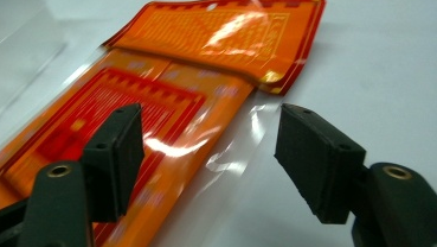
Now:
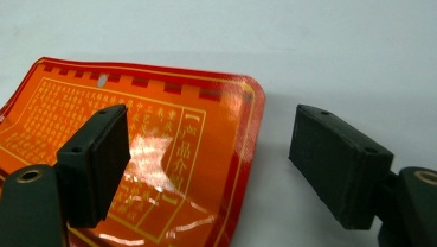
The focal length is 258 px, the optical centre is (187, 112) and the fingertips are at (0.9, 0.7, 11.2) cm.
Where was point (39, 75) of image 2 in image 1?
[151, 11]
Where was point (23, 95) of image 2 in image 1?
[138, 22]
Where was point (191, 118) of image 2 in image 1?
[278, 18]
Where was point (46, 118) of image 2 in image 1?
[162, 32]
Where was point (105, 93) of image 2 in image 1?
[216, 12]
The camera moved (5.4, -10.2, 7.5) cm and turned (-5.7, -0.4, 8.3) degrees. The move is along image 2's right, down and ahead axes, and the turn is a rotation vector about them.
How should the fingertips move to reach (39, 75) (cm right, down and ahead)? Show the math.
In image 1: (151, 11)
Lens distortion: small
Corrected for the turn = (151, 11) rotated by (5.7, 0.4, -8.3) degrees = (135, -13)
Disparity in x = 135 - 39 = 96 px
Pixels from centre = 135 - 187 = -52 px
Depth = (focal length * move right - pixels from centre * move ahead) / disparity = (258 * 5.4 - (-52) * 7.5) / 96 = (1393.2 - (-390)) / 96 = 1783.2 / 96 = 18.6 cm
Right of the camera = (x - centre x) * depth / focal length = (39 - 187) * 18.6 / 258 = -10.7 cm
Down from the camera = (y - centre y) * depth / focal length = (75 - 112) * 18.6 / 258 = -2.7 cm
Offset = (right, down, depth) - fingertips = (-10.7, -2.7, 18.6) - (0.9, 0.7, 11.2) = (-11.6, -3.4, 7.4) cm
Between the fingers? no
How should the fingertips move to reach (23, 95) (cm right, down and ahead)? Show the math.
In image 1: (138, 22)
Lens distortion: small
Corrected for the turn = (138, 22) rotated by (5.7, 0.4, -8.3) degrees = (123, 1)
Disparity in x = 123 - 23 = 100 px
Pixels from centre = 123 - 187 = -64 px
Depth = (focal length * move right - pixels from centre * move ahead) / disparity = (258 * 5.4 - (-64) * 7.5) / 100 = (1393.2 - (-480)) / 100 = 1873.2 / 100 = 18.7 cm
Right of the camera = (x - centre x) * depth / focal length = (23 - 187) * 18.7 / 258 = -11.9 cm
Down from the camera = (y - centre y) * depth / focal length = (95 - 112) * 18.7 / 258 = -1.2 cm
Offset = (right, down, depth) - fingertips = (-11.9, -1.2, 18.7) - (0.9, 0.7, 11.2) = (-12.8, -1.9, 7.5) cm
Between the fingers? no
